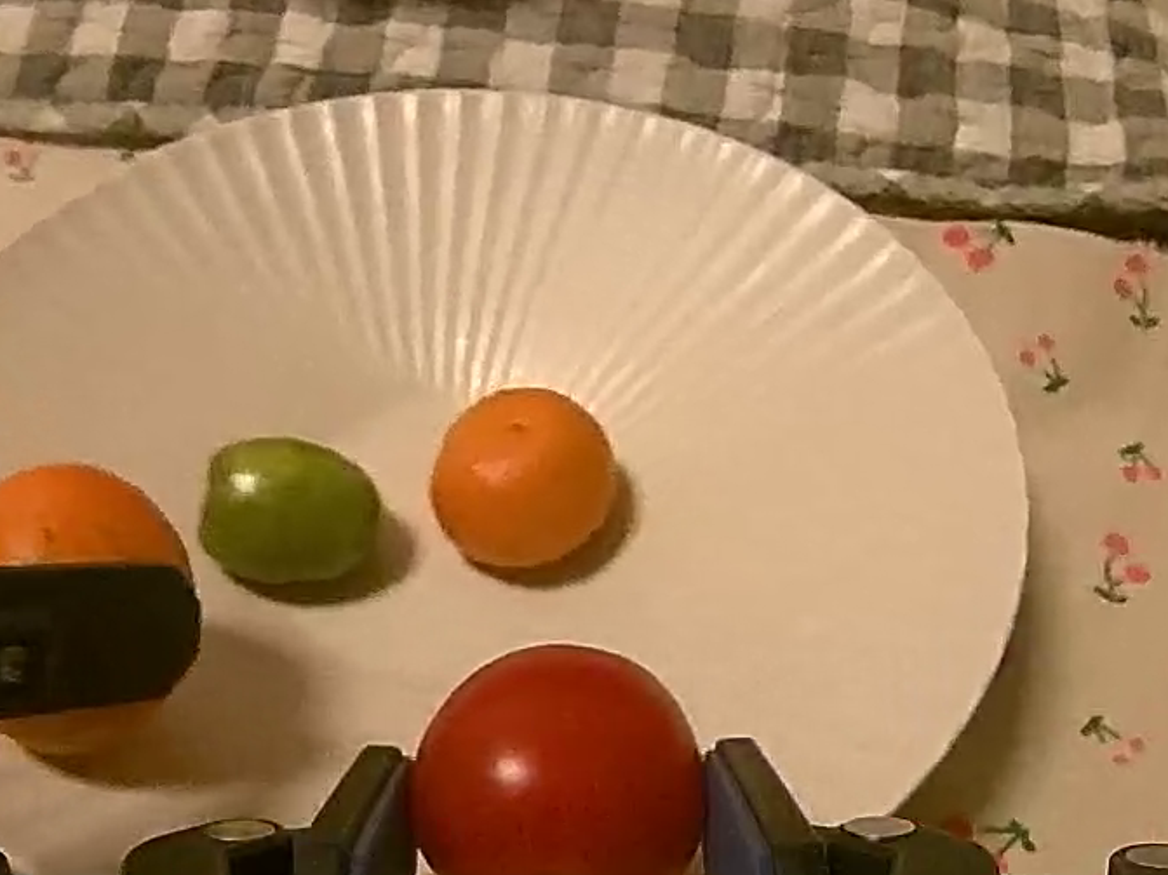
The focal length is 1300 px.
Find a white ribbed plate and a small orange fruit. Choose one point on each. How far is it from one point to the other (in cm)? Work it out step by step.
White ribbed plate: pixel (354, 268), depth ≈ 28.8 cm
Small orange fruit: pixel (528, 479), depth ≈ 23.9 cm
Offset in the image plane ≈ 6.2 cm
Depth offset = 28.8 − 23.9 = 4.9 cm
Distance = √(offset in the image plane² + depth offset²) = √(6.2² + 4.9²) = 7.9 cm
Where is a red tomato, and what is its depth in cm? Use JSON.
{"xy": [557, 794], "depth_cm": 13.1}
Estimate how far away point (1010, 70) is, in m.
0.329
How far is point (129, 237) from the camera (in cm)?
27.5
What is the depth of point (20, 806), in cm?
17.8
